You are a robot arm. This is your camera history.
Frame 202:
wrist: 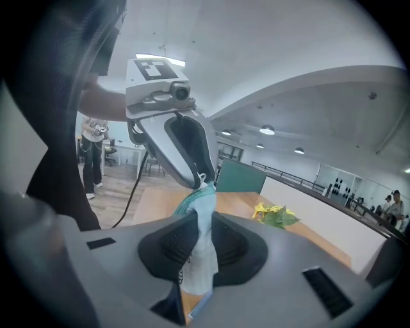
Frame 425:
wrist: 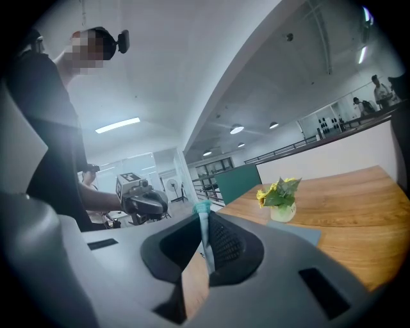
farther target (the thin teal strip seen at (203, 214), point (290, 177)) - Point (290, 177)
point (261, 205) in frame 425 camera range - 0.4 m
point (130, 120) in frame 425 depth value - 1.9 m
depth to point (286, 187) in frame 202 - 0.7 m
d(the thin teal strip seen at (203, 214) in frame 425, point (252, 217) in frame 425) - 0.5 m
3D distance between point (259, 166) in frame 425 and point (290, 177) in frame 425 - 0.3 m
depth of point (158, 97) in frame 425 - 2.1 m
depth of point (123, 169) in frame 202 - 2.4 m
